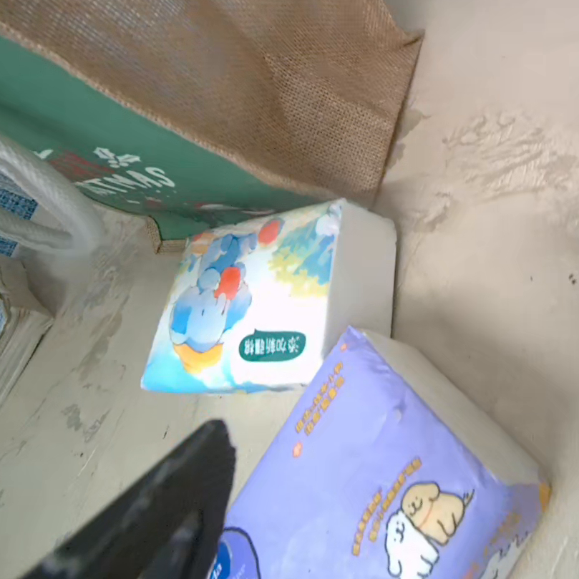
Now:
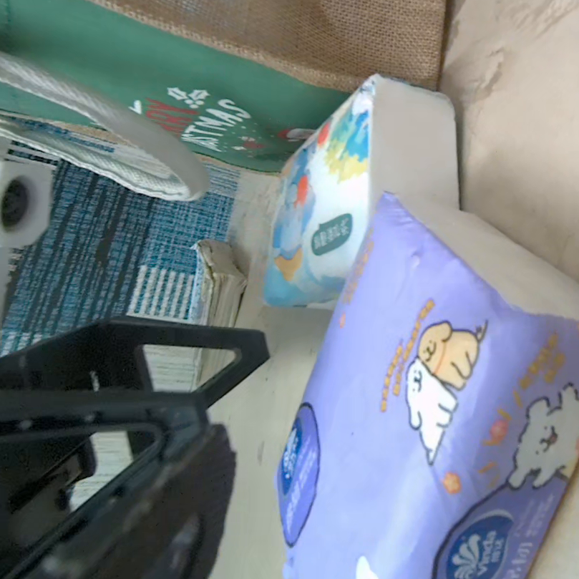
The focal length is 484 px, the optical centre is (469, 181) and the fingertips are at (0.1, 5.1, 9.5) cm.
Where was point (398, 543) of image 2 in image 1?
out of view
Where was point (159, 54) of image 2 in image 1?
[115, 127]
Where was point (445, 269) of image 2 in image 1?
[431, 431]
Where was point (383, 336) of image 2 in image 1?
[356, 479]
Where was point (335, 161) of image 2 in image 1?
[286, 271]
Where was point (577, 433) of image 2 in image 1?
[507, 570]
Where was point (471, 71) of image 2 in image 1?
[414, 201]
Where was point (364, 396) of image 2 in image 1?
[331, 535]
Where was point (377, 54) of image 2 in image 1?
[323, 154]
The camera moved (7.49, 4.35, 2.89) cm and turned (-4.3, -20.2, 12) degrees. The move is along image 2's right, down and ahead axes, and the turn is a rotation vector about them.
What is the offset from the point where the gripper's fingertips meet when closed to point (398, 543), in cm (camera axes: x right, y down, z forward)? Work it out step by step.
Same point in image 1: out of view, so can't triangulate
Depth ≈ 13.6 cm
Right of the camera ≈ -2.0 cm
Down from the camera ≈ 9.5 cm
Offset = (right, down, depth) - fingertips = (-2.0, 9.5, 13.6) - (0.1, 5.1, 9.5) = (-2.1, 4.4, 4.1) cm
Between the fingers? no
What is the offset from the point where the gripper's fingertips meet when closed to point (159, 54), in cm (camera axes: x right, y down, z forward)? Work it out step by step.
Same point in image 1: (115, 127)
Lens distortion: small
Without the rotation = (115, 127) rotated by (4.3, 20.2, -12) degrees = (322, 149)
Shift in x = 322 - 159 = 163 px
Pixels from centre = 322 - 469 = -147 px
Depth = (focal length · move right - pixels from centre · move ahead) / shift = (484 · 7.49 - (-147) · 2.89) / 163 = (3625.16 - (-424.83)) / 163 = 4049.99 / 163 = 24.8 cm
Right of the camera ≈ -15.9 cm
Down from the camera ≈ -6.1 cm
Offset = (right, down, depth) - fingertips = (-15.9, -6.1, 24.8) - (0.1, 5.1, 9.5) = (-16.0, -11.2, 15.3) cm
Between the fingers? no
